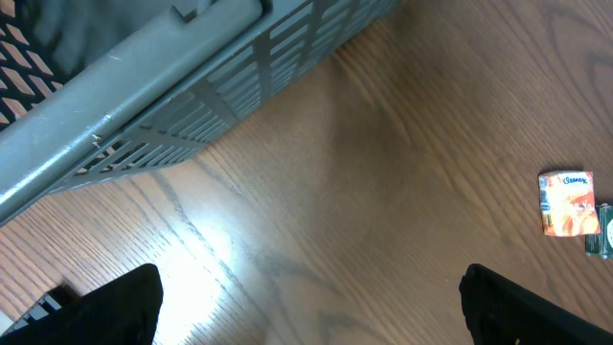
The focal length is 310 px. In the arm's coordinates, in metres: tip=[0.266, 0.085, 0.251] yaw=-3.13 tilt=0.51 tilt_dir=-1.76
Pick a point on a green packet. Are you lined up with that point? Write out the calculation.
Green packet: at (599, 242)
Spot straight below the gripper: (282, 212)
Offset right in the image ≈ 0.379 m
Offset up in the image ≈ -0.035 m
Image right, in the arm's axes = (cos(yaw), sin(yaw)) = (cos(-3.13), sin(-3.13)) = (-1.000, -0.012)
Image up, in the arm's axes = (-sin(yaw), cos(yaw)) = (0.012, -1.000)
Move = offset right · image right + offset up · image up = 0.379 · (-1.000, -0.012) + (-0.035) · (0.012, -1.000) = (-0.379, 0.030) m
Goal = tip + move = (0.266, 0.085) + (-0.379, 0.030) = (-0.113, 0.115) m
Distance to move = √((-0.379)² + 0.030²) = 0.380 m
Lined up (within 0.02 m)? 0.380 ≥ 0.02, so no
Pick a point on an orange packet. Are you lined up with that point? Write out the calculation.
Orange packet: at (567, 186)
Spot straight below the gripper: (282, 212)
Offset right in the image ≈ 0.326 m
Offset up in the image ≈ 0.032 m
Image right, in the arm's axes = (cos(yaw), sin(yaw)) = (cos(-3.13), sin(-3.13)) = (-1.000, -0.012)
Image up, in the arm's axes = (-sin(yaw), cos(yaw)) = (0.012, -1.000)
Move = offset right · image right + offset up · image up = 0.326 · (-1.000, -0.012) + 0.032 · (0.012, -1.000) = (-0.326, -0.036) m
Goal = tip + move = (0.266, 0.085) + (-0.326, -0.036) = (-0.060, 0.049) m
Distance to move = √((-0.326)² + (-0.036)²) = 0.328 m
Lined up (within 0.02 m)? 0.328 ≥ 0.02, so no
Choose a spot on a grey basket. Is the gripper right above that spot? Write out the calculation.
Grey basket: at (175, 85)
Spot straight below the gripper: (282, 212)
Offset right in the image ≈ -0.050 m
Offset up in the image ≈ 0.070 m
Image right, in the arm's axes = (cos(yaw), sin(yaw)) = (cos(-3.13), sin(-3.13)) = (-1.000, -0.012)
Image up, in the arm's axes = (-sin(yaw), cos(yaw)) = (0.012, -1.000)
Move = offset right · image right + offset up · image up = -0.050 · (-1.000, -0.012) + 0.070 · (0.012, -1.000) = (0.051, -0.069) m
Goal = tip + move = (0.266, 0.085) + (0.051, -0.069) = (0.317, 0.016) m
Distance to move = √(0.051² + (-0.069)²) = 0.086 m
Lined up (within 0.02 m)? 0.086 ≥ 0.02, so no
